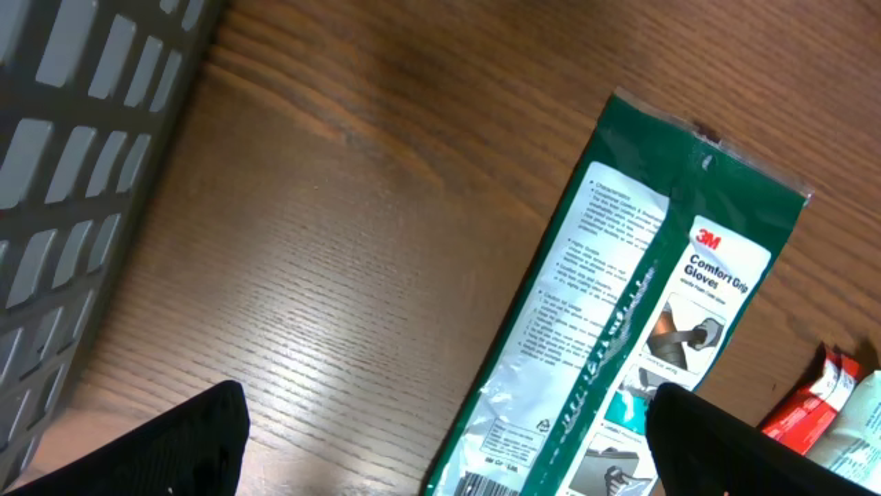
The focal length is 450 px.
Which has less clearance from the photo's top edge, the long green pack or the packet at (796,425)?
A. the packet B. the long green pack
B

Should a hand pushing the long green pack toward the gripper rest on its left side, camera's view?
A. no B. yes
A

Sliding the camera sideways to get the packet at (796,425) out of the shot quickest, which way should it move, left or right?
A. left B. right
A

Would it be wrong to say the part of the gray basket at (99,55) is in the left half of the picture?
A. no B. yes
A

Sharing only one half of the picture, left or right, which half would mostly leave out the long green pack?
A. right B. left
B

